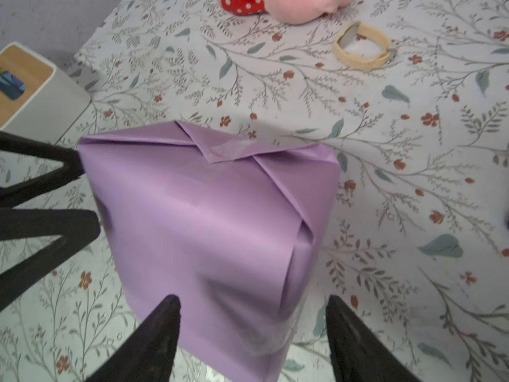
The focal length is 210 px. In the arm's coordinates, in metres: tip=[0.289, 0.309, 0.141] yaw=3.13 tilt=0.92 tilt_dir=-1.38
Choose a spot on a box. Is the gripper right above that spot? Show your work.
Box: at (215, 204)
Going straight down, the gripper lands at: (251, 307)
Gap right in the image ≈ -0.009 m
Gap up in the image ≈ 0.037 m
Image right, in the arm's axes = (cos(yaw), sin(yaw)) = (cos(3.13), sin(3.13)) = (-1.000, 0.012)
Image up, in the arm's axes = (-sin(yaw), cos(yaw)) = (-0.012, -1.000)
Move = gap right · image right + gap up · image up = -0.009 · (-1.000, 0.012) + 0.037 · (-0.012, -1.000) = (0.009, -0.037) m
New position = tip + move = (0.289, 0.309) + (0.009, -0.037) = (0.298, 0.272) m
Distance to move = √(0.009² + (-0.037)²) = 0.038 m
Lined up (within 0.02 m)? 0.038 ≥ 0.02, so no
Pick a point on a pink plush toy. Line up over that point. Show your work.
Pink plush toy: at (303, 12)
Going straight down, the gripper lands at: (251, 307)
Gap right in the image ≈ 0.050 m
Gap up in the image ≈ 0.318 m
Image right, in the arm's axes = (cos(yaw), sin(yaw)) = (cos(3.13), sin(3.13)) = (-1.000, 0.012)
Image up, in the arm's axes = (-sin(yaw), cos(yaw)) = (-0.012, -1.000)
Move = gap right · image right + gap up · image up = 0.050 · (-1.000, 0.012) + 0.318 · (-0.012, -1.000) = (-0.054, -0.317) m
New position = tip + move = (0.289, 0.309) + (-0.054, -0.317) = (0.235, -0.008) m
Distance to move = √((-0.054)² + (-0.317)²) = 0.322 m
Lined up already (within 0.02 m)? 0.322 ≥ 0.02, so no
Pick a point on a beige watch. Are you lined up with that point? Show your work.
Beige watch: at (360, 62)
Going straight down, the gripper lands at: (251, 307)
Gap right in the image ≈ 0.109 m
Gap up in the image ≈ 0.237 m
Image right, in the arm's axes = (cos(yaw), sin(yaw)) = (cos(3.13), sin(3.13)) = (-1.000, 0.012)
Image up, in the arm's axes = (-sin(yaw), cos(yaw)) = (-0.012, -1.000)
Move = gap right · image right + gap up · image up = 0.109 · (-1.000, 0.012) + 0.237 · (-0.012, -1.000) = (-0.112, -0.236) m
New position = tip + move = (0.289, 0.309) + (-0.112, -0.236) = (0.177, 0.073) m
Distance to move = √((-0.112)² + (-0.236)²) = 0.261 m
Lined up (within 0.02 m)? 0.261 ≥ 0.02, so no
